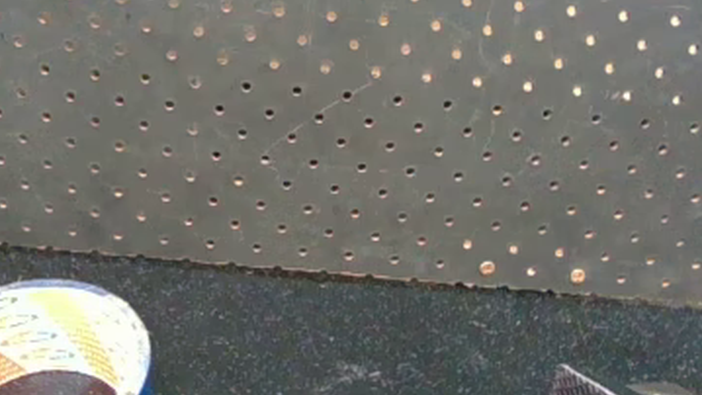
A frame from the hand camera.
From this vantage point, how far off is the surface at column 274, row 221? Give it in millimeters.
About 350 mm.
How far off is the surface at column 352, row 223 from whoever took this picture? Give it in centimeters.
Approximately 35.5 cm.
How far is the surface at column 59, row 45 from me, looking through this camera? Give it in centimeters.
Around 30.1 cm.
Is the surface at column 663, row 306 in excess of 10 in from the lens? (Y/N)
Y
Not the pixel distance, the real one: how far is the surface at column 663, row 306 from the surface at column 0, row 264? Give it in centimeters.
The distance is about 37.2 cm.
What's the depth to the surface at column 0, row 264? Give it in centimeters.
That's 32.8 cm.
